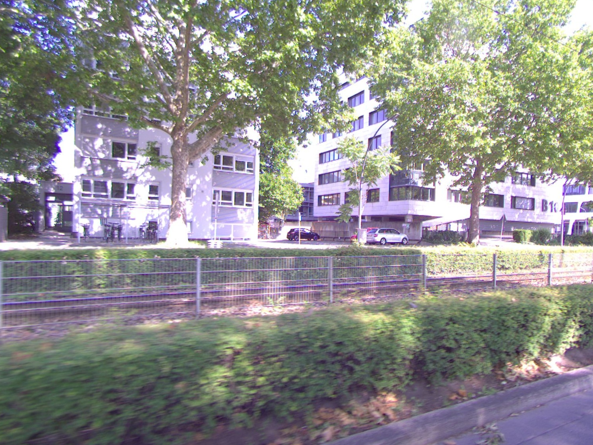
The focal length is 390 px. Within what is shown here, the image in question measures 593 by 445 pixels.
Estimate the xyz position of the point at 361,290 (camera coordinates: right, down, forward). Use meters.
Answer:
(1.51, 1.53, 9.08)

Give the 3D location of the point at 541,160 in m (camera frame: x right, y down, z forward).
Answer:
(18.33, -4.46, 28.99)

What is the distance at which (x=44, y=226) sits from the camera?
32.4 m

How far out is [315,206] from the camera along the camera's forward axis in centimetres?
6389

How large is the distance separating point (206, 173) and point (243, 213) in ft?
14.9

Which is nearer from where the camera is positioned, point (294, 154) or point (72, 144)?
point (72, 144)

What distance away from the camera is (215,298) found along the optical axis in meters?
7.46

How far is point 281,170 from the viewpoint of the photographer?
162ft

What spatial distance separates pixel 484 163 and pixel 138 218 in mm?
25733

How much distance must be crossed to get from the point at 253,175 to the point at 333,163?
1039 inches

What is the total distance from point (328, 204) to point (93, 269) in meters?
52.9

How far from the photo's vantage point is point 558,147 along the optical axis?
98.7 ft

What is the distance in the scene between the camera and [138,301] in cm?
713

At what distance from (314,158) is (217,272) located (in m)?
56.1

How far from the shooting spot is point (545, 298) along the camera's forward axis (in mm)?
4299

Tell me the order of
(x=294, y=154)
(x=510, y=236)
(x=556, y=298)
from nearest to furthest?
(x=556, y=298)
(x=510, y=236)
(x=294, y=154)

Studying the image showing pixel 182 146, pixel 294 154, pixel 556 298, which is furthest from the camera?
pixel 294 154

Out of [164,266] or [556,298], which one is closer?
[556,298]

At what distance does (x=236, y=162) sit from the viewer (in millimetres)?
38451

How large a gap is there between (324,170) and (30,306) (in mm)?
56399

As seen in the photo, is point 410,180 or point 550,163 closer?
point 550,163

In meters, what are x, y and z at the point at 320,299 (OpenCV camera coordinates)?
(0.49, 1.52, 8.06)

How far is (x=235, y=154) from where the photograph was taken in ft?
113
